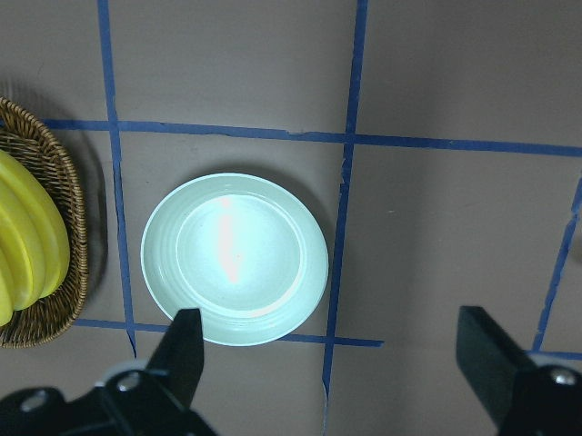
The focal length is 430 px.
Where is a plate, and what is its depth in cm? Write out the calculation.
Location: (233, 249)
Edge pixels: (141, 259), (327, 259)
Size in the image = 327 - 141 = 186 px
Actual size ≈ 19.5 cm
Depth = focal length * actual size / size in the image = 430 * 19.5 / 186 = 45.1 cm
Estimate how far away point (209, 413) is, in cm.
54.1
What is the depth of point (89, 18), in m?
0.398
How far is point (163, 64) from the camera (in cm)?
40.8
